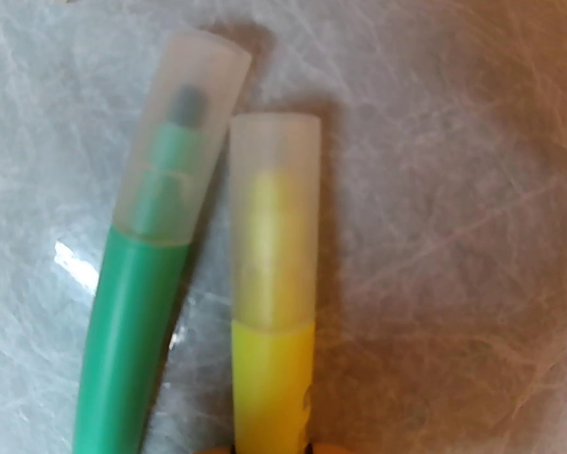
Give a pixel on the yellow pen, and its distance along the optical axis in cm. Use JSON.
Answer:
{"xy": [273, 383], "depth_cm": 7.5}

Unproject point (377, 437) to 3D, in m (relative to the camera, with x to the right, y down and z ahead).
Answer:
(0.022, 0.047, 0.089)

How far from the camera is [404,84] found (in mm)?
78

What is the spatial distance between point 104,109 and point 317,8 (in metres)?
0.046

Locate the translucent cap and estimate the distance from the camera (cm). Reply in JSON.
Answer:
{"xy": [276, 220], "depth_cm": 7.3}

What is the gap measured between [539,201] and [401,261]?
0.111 feet

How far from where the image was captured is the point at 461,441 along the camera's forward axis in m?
0.090

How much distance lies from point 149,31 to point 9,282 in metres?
0.064

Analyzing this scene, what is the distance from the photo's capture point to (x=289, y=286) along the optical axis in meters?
0.074

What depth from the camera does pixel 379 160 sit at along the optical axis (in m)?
0.080

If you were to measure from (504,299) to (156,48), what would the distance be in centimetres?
8.8

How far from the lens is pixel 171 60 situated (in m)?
0.078

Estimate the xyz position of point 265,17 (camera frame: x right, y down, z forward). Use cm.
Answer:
(-0.3, -4.0, 7.6)

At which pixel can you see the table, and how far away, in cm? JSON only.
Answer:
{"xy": [491, 200], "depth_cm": 8.1}

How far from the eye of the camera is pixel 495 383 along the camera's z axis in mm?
87

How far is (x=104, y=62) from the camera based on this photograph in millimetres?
78

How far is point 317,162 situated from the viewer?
0.248 feet
